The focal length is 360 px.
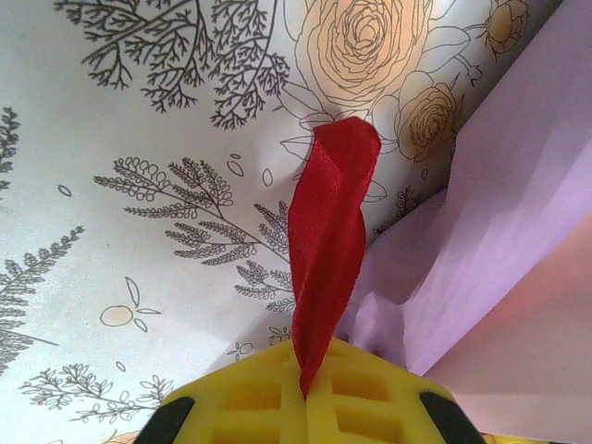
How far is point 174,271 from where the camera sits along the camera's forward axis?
0.341 feet

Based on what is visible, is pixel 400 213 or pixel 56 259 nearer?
pixel 56 259

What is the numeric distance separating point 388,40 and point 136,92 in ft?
0.222

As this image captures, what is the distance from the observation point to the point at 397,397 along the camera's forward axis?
0.062 metres

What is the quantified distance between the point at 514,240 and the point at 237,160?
0.240 feet

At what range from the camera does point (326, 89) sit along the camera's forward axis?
0.098 m

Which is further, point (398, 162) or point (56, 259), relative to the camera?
point (398, 162)

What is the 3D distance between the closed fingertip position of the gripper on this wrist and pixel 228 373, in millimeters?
27

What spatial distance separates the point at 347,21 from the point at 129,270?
0.283ft

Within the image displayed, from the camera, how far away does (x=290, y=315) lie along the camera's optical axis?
5.54 inches

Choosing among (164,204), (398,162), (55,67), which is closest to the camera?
(55,67)

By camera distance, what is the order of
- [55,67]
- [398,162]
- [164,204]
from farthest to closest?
[398,162]
[164,204]
[55,67]

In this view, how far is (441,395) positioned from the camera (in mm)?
62

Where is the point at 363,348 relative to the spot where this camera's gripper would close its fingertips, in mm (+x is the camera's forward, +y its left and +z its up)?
(28, -20, -8)

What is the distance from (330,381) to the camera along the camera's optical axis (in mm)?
70

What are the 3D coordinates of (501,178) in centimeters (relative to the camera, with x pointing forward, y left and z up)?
(8.8, -5.0, 1.1)

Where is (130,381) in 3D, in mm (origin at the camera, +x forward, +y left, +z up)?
(118, 55, -52)

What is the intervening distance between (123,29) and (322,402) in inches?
3.10

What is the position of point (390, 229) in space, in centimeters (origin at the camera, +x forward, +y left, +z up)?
(13.0, -3.3, -0.3)

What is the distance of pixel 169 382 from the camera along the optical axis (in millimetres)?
127

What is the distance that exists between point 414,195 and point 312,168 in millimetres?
59

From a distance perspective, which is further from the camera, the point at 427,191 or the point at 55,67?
the point at 427,191

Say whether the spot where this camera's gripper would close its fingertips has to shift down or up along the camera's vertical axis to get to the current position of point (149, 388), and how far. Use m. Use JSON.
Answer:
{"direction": "down", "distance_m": 0.023}

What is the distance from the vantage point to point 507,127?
3.59 inches

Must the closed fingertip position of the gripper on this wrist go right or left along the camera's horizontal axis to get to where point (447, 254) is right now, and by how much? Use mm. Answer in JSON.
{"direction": "right", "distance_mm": 36}

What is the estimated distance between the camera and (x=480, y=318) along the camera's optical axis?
4.13 inches

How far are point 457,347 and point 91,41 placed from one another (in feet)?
0.398
